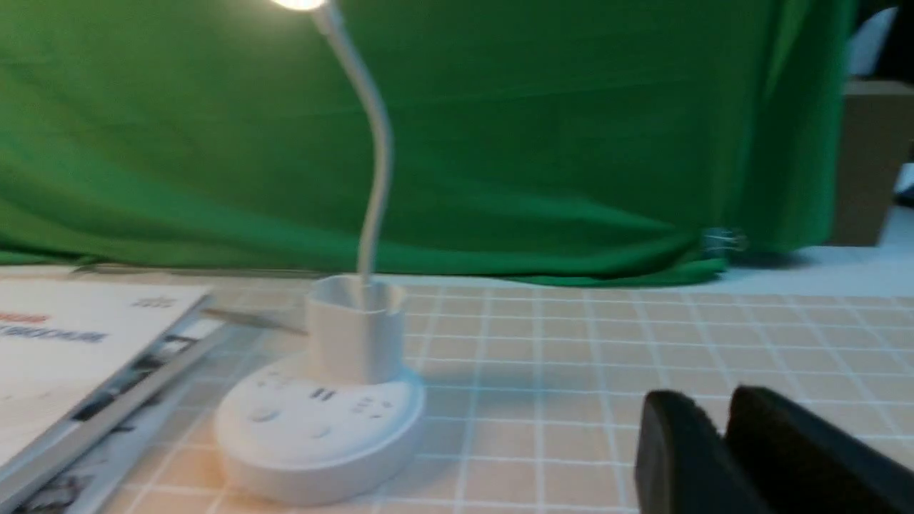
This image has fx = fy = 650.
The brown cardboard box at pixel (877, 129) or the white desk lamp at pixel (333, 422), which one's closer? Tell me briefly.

The closer one is the white desk lamp.

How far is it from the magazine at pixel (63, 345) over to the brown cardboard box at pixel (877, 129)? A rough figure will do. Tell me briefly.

About 74 cm apart.

